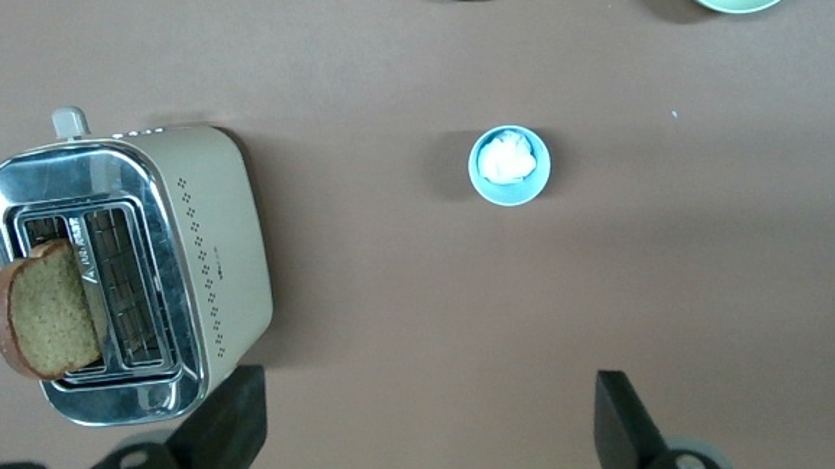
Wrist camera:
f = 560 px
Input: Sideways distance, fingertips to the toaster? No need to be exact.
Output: Roughly 0.22 meters to the left for the toaster.
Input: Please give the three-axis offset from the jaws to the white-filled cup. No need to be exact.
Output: Approximately 0.05 meters to the right, 0.05 meters up and 0.41 meters forward.
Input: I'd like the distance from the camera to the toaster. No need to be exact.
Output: I'd estimate 0.51 meters.
